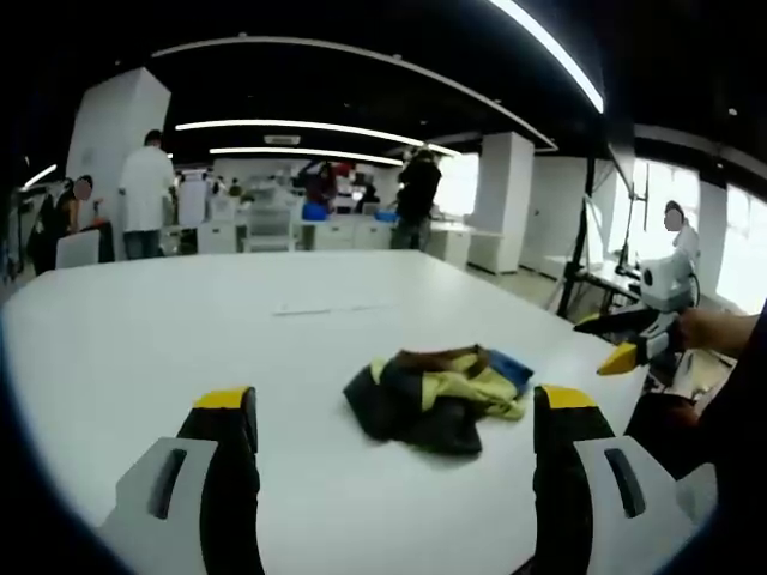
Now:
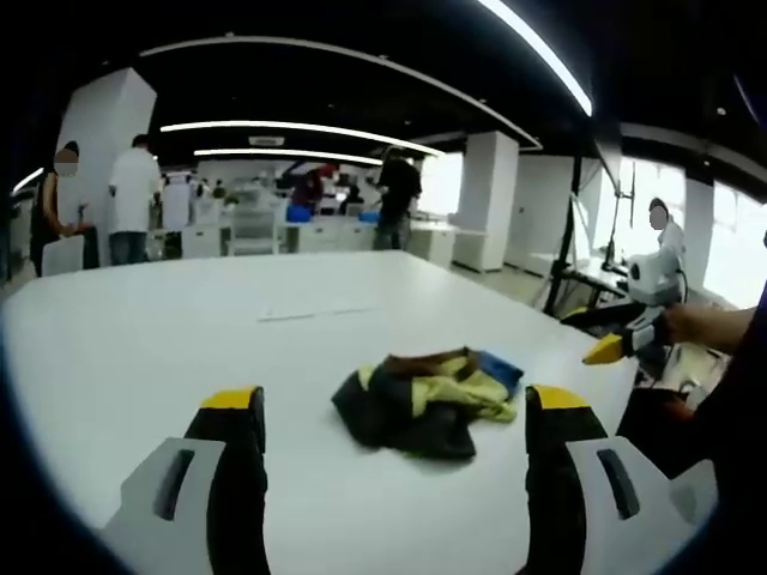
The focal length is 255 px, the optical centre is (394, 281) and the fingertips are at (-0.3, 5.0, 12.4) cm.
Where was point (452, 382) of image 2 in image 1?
[462, 378]
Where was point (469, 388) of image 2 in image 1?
[478, 385]
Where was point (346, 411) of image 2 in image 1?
[358, 404]
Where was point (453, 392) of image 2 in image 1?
[462, 388]
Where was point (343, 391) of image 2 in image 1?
[355, 383]
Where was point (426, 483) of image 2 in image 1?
[432, 478]
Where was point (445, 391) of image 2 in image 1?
[454, 386]
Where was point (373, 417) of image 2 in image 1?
[384, 411]
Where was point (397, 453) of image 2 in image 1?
[404, 446]
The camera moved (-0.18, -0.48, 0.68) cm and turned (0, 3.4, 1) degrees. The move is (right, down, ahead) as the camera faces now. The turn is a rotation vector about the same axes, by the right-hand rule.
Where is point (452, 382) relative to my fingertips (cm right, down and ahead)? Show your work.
Same point in image 1: (462, 378)
Lens distortion: small
Corrected for the turn = (462, 378) rotated by (0, -3.4, -1) degrees = (448, 376)
Disparity in y = 376 - 382 = -6 px, too small to triangulate
Estimated depth ≈ 28.8 cm
Right of the camera ≈ 7.1 cm
Down from the camera ≈ 12.3 cm
Offset = (right, down, depth) - fingertips = (7.1, 12.3, 28.8) - (-0.3, 5.0, 12.4) = (7.4, 7.3, 16.4) cm
Between the fingers? no
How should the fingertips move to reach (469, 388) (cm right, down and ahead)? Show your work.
Same point in image 1: (478, 385)
Lens distortion: small
Corrected for the turn = (478, 385) rotated by (0, -3.4, -1) degrees = (463, 382)
Disparity in x = 463 - 469 = -6 px, too small to triangulate
Estimated depth ≈ 30.7 cm
Right of the camera ≈ 9.9 cm
Down from the camera ≈ 14.2 cm
Offset = (right, down, depth) - fingertips = (9.9, 14.2, 30.7) - (-0.3, 5.0, 12.4) = (10.2, 9.2, 18.3) cm
Between the fingers? no
